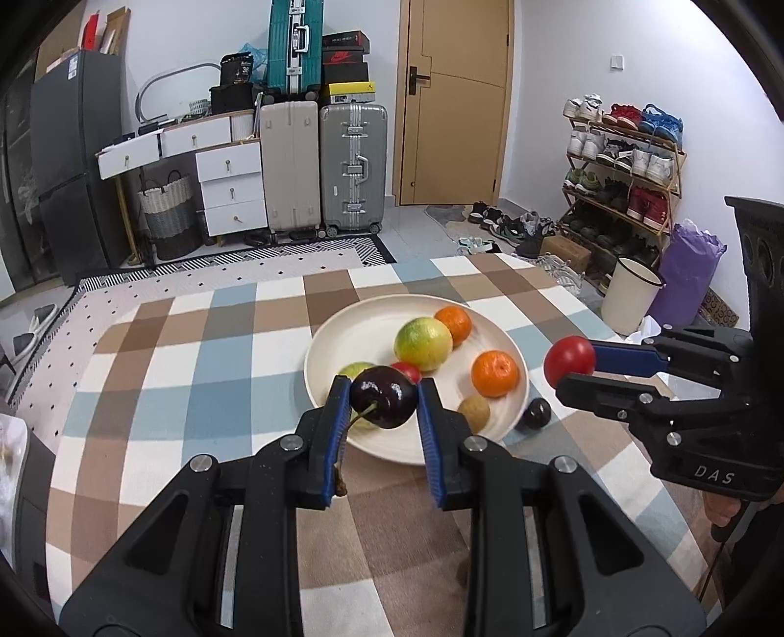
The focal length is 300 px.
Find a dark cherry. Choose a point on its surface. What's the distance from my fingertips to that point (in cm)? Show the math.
Where the fingertips would meet: pixel (383, 386), depth ~ 13.1 cm
Dark cherry: pixel (385, 397), depth ~ 11.2 cm
Ahead = object depth - fingertip depth = 11.2 - 13.1 = -1.9 cm
Right of the fingertips ~ 0.1 cm
Down from the fingertips ~ 0.0 cm
Distance = sqrt(ahead**2 + right**2 + down**2) = sqrt((-1.9)**2 + 0.1**2 + 0.0**2) = 1.9 cm
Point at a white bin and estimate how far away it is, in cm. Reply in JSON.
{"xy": [630, 294], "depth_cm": 94.8}
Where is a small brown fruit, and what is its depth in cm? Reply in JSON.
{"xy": [474, 412], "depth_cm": 21.3}
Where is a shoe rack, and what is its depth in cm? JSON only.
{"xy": [623, 162], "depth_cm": 97.8}
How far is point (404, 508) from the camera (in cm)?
17.6
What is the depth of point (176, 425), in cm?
20.9
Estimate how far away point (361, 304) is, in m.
0.32
